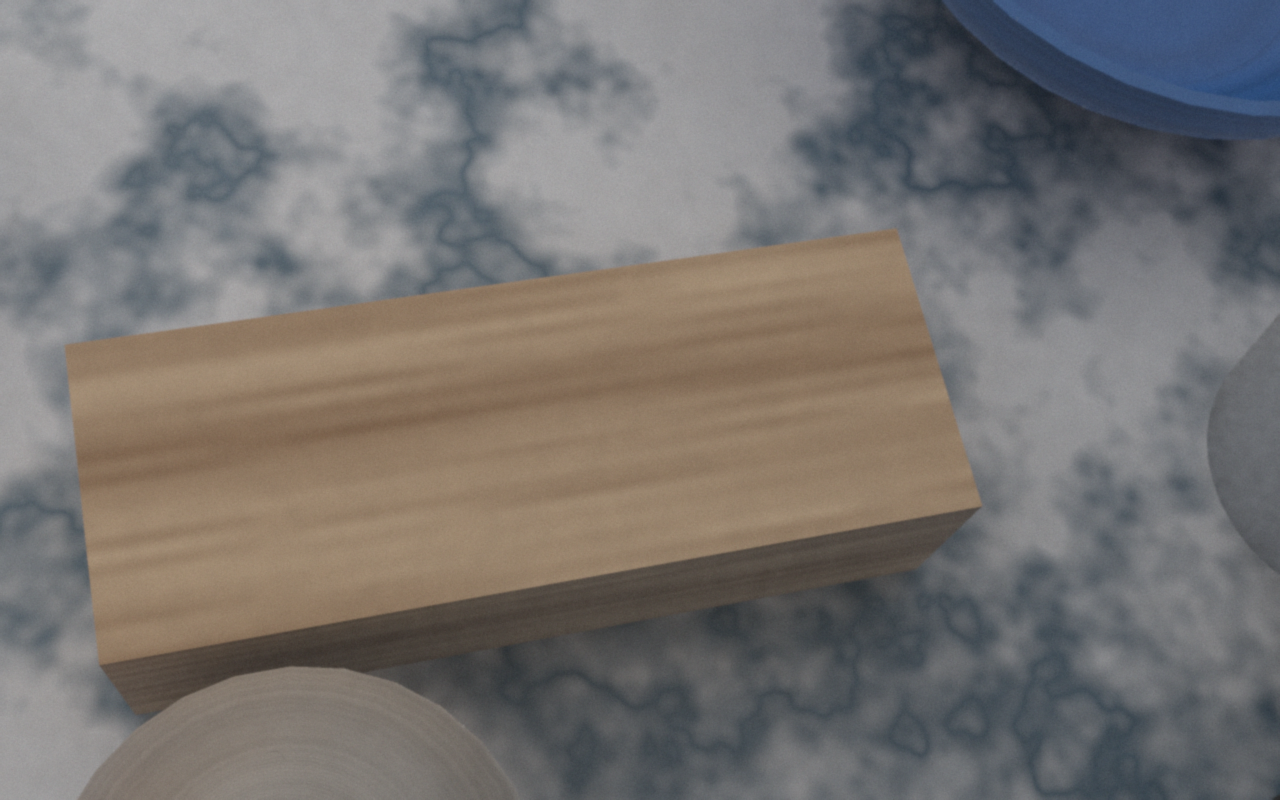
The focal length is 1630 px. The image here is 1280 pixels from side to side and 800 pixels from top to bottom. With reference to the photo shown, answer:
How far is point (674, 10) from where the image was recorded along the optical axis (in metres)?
0.324

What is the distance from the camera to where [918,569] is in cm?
28.7

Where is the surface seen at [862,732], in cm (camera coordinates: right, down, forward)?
(3.7, 5.6, 27.4)

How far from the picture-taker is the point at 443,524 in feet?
0.792

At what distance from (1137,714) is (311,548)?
145mm

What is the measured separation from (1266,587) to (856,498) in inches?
3.64

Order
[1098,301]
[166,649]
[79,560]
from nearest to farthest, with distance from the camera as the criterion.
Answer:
[166,649]
[79,560]
[1098,301]

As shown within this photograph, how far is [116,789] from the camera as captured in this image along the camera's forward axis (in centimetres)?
20.3

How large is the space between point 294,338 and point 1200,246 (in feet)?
0.587

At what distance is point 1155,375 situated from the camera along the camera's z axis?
1.011 ft

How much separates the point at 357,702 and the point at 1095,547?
0.474 feet

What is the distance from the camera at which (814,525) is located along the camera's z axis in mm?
249

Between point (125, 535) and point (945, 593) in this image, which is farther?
point (945, 593)

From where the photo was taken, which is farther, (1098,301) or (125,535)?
(1098,301)

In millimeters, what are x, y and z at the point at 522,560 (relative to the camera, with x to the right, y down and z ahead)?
(-17, 24, 241)

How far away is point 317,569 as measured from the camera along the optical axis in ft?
0.775

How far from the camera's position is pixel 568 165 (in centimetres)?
30.8

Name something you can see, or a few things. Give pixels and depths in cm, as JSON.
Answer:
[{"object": "block", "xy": [508, 462], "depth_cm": 24.6}]
